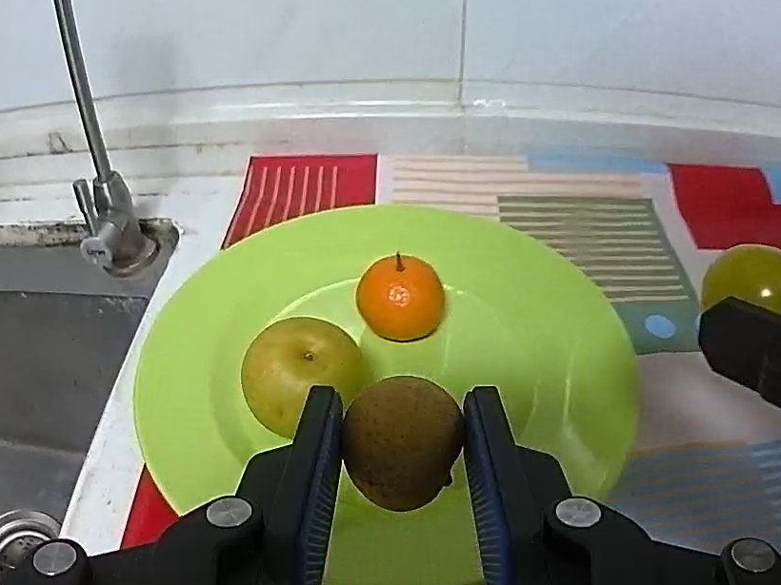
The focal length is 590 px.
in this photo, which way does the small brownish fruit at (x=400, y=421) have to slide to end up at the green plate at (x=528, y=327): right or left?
right
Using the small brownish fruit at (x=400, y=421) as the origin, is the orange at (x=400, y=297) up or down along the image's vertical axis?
up
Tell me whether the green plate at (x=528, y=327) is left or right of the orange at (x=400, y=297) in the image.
right
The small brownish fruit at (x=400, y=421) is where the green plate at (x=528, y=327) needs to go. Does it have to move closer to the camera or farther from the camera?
closer
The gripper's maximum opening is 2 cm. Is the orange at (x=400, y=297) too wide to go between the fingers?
yes
